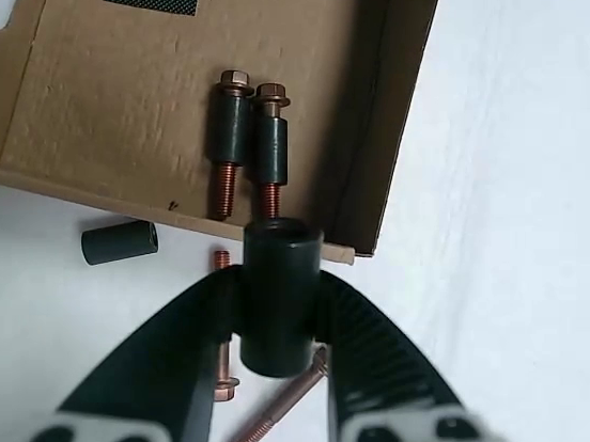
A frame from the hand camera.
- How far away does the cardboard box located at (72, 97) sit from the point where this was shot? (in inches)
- around 10 in
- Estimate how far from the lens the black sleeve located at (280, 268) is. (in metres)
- around 0.12 m
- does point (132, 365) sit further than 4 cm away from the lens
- yes
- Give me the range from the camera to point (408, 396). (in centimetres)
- around 9 cm
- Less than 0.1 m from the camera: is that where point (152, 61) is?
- no
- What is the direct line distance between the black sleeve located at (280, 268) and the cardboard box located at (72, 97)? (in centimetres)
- around 19 cm
